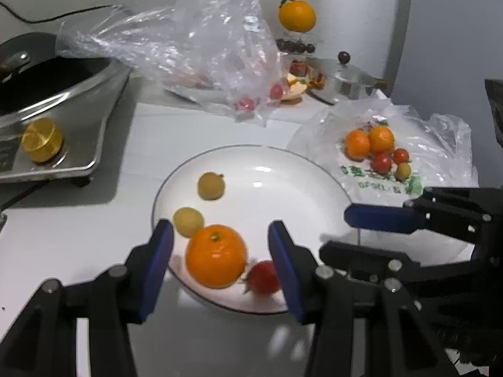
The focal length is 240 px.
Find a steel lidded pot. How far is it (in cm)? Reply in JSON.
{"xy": [349, 79], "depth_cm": 42.4}
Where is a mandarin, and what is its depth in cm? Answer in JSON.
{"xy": [215, 256], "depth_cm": 14.4}
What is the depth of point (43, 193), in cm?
23.2
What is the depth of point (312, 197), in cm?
22.7
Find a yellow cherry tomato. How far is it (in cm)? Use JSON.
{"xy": [187, 221], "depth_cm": 18.3}
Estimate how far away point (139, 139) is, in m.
0.32
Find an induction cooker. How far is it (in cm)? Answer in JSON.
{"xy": [38, 134], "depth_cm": 16.4}
